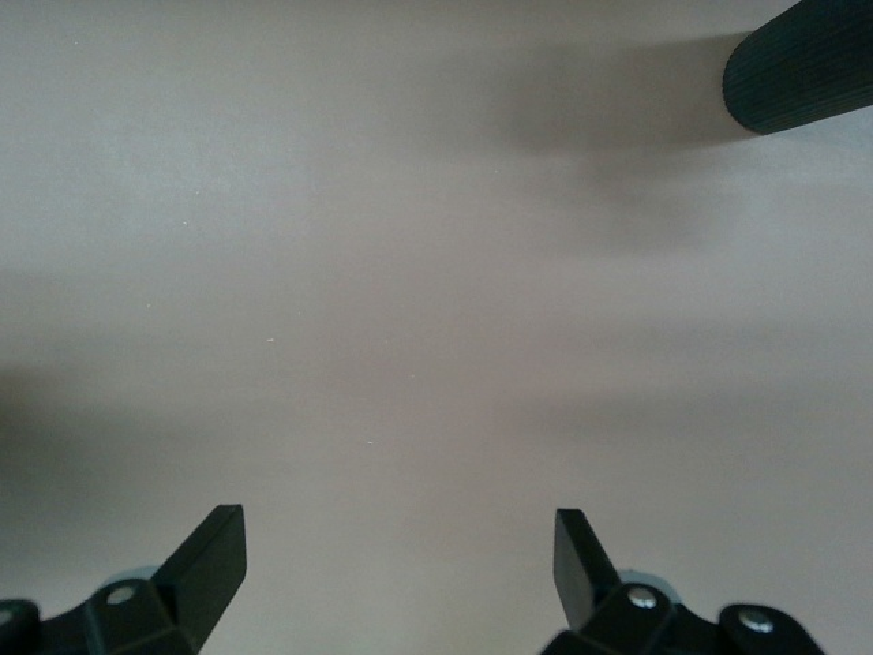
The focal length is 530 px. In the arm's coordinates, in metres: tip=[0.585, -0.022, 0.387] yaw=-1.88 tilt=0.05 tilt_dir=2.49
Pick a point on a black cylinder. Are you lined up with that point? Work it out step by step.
Black cylinder: pixel (798, 71)
Spot straight below the gripper: (432, 325)
Error right in the picture ≈ 0.277 m
Error up in the picture ≈ 0.208 m
Picture right, in the arm's axes = (cos(yaw), sin(yaw)) = (cos(-1.88), sin(-1.88)) = (-0.304, -0.953)
Picture up, in the arm's axes = (-sin(yaw), cos(yaw)) = (0.953, -0.304)
Move = error right · picture right + error up · picture up = 0.277 · (-0.304, -0.953) + 0.208 · (0.953, -0.304) = (0.114, -0.327) m
New position = tip + move = (0.585, -0.022) + (0.114, -0.327) = (0.699, -0.349) m
Distance to move = √(0.114² + (-0.327)²) = 0.346 m
Lined up (within 0.02 m)? 0.346 ≥ 0.02, so no
